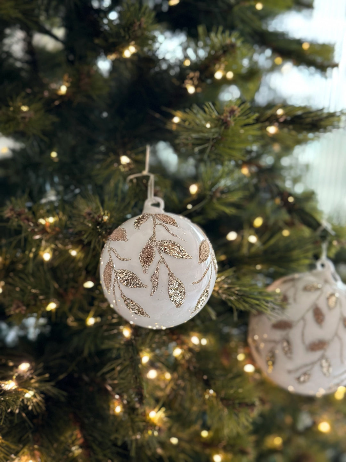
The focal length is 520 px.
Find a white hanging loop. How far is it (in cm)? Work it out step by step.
Position in the image: (150, 183)
Endpoints: (146, 144), (156, 211)
Apparent span = sqrt((156 - 146)^2 + (211 - 144)^2) = 68 px
Physical span ≈ 6.3 cm
Depth = focal length * physical span / apparent span = 520 * 6.3 / 68 = 48.2 cm
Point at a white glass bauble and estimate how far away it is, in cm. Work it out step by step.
Position in the image: (157, 269)
Endpoints: (157, 328), (158, 198)
Apparent span = sqrt((158 - 157)^2 + (328 - 198)^2) = 130 px
Physical span ≈ 10.8 cm
Depth = focal length * physical span / apparent span = 520 * 10.8 / 130 = 43.2 cm
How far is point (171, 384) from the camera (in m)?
0.546
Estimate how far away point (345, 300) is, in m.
0.532
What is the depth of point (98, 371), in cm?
55.8
